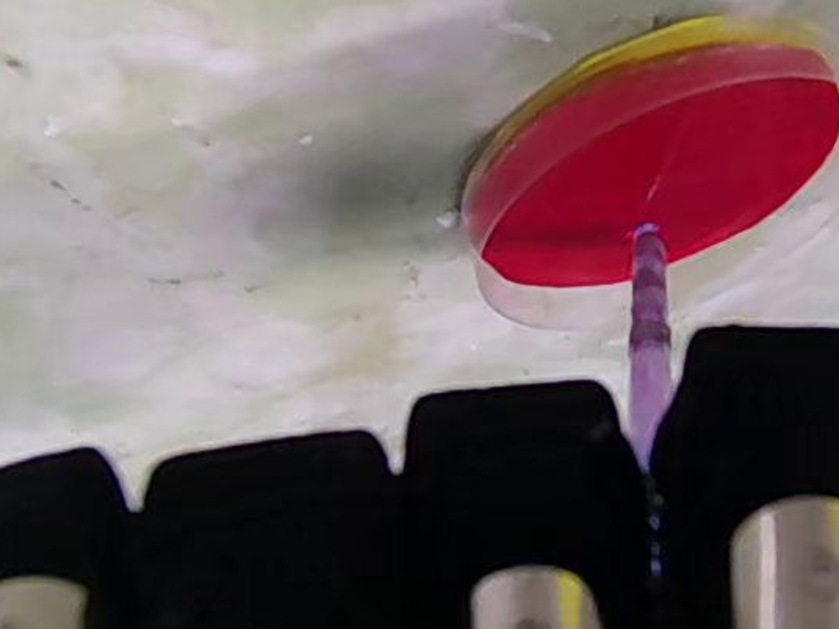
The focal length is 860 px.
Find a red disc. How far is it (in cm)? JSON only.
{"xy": [689, 140], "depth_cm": 15.9}
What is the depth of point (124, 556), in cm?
7.2
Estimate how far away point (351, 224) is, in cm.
16.7
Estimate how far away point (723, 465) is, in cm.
7.0
